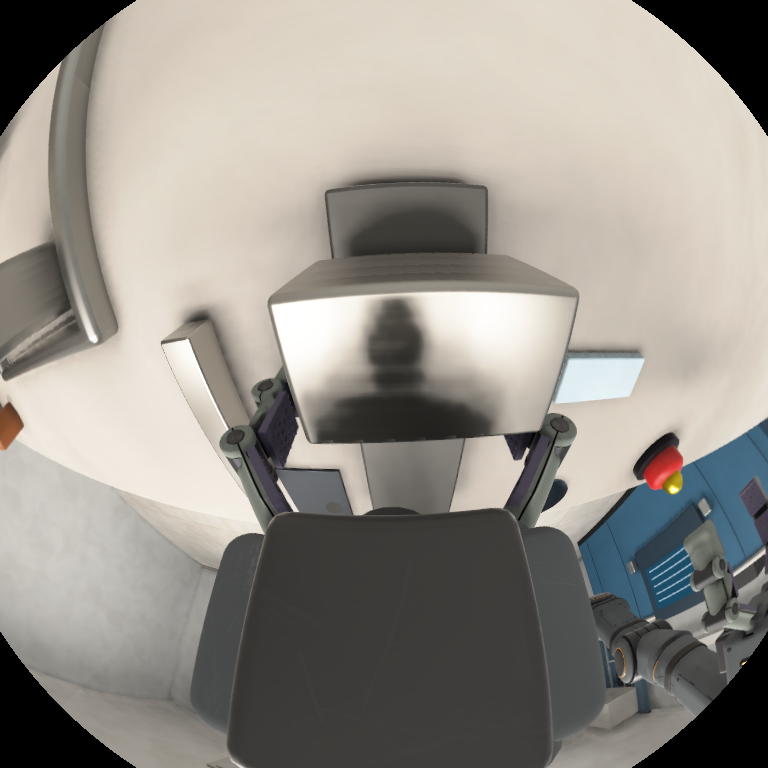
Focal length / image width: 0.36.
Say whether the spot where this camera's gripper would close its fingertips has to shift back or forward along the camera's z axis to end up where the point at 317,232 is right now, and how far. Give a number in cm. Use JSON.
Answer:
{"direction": "back", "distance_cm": 3.2}

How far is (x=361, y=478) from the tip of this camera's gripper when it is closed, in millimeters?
105

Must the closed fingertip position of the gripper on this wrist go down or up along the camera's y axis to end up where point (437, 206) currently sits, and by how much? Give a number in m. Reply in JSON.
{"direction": "up", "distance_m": 0.057}

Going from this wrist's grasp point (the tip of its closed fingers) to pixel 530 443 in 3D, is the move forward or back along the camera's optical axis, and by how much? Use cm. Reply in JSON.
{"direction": "back", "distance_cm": 3.9}

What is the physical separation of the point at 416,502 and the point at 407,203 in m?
0.182

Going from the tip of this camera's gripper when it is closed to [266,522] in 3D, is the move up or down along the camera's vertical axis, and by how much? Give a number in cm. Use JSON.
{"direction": "down", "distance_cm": 4.7}

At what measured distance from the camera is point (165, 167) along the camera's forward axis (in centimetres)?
7.8

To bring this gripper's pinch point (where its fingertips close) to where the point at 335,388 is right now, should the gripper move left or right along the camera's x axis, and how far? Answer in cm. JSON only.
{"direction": "left", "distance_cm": 1.6}

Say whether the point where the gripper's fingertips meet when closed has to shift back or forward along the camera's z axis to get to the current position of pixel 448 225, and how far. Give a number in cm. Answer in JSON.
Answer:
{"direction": "back", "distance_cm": 5.3}

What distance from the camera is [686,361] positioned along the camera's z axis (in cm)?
13.5

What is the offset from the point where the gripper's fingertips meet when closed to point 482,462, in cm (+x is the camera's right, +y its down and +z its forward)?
(6.9, 6.5, 5.4)

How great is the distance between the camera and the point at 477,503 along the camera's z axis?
0.229 meters

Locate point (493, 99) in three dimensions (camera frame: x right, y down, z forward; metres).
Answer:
(0.048, -0.124, 0.067)

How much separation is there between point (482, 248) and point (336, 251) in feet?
0.180

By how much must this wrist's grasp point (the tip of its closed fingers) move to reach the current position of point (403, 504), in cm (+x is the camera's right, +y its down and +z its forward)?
(0.8, 9.4, 4.8)

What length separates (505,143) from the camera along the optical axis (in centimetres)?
7.9

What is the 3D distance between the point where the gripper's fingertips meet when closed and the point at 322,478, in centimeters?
11.4

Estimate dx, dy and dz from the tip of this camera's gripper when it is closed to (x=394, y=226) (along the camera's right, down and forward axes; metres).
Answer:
(-0.002, -0.051, -0.052)

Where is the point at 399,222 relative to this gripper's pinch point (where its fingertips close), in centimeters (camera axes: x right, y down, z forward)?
(0.0, -5.2, -5.3)
